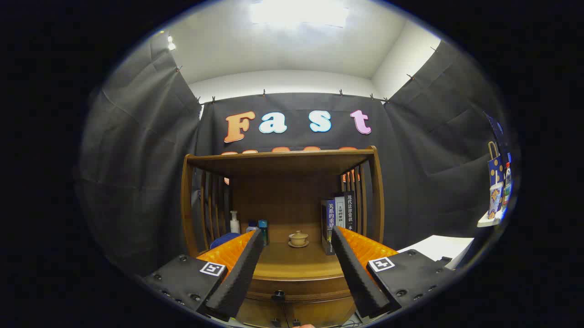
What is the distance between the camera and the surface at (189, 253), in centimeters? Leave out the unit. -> 29.8
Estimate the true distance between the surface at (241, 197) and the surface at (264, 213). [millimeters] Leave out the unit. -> 150
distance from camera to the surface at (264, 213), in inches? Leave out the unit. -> 26.8
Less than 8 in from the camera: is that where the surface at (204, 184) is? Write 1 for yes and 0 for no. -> 0
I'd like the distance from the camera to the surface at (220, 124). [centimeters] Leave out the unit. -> 138.8
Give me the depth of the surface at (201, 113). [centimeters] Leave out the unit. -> 136.1
